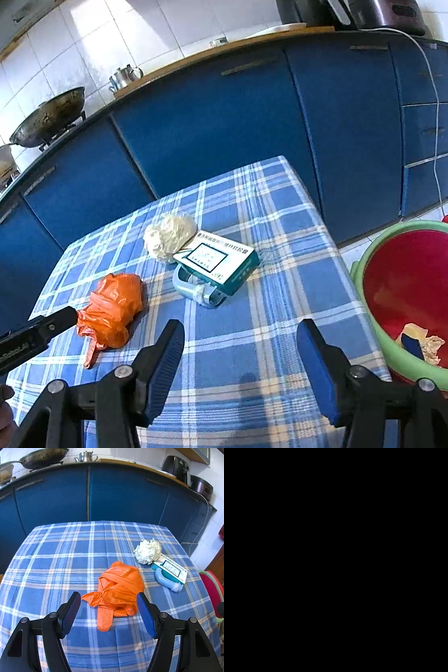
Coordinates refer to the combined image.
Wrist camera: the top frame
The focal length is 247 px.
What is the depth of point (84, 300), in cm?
32.2
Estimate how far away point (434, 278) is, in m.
0.312
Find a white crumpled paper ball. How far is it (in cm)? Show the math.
Position in the image: (170, 233)
Edge pixels: (150, 256), (183, 214)
Size in pixels = sqrt((183 - 150)^2 + (256 - 214)^2) = 53 px
True size: about 6.3 cm
Distance from the camera = focal length * true size / size in pixels = 247 * 6.3 / 53 = 29.4 cm
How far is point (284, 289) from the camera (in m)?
0.218
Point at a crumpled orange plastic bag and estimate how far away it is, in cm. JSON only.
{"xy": [114, 308], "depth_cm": 23.2}
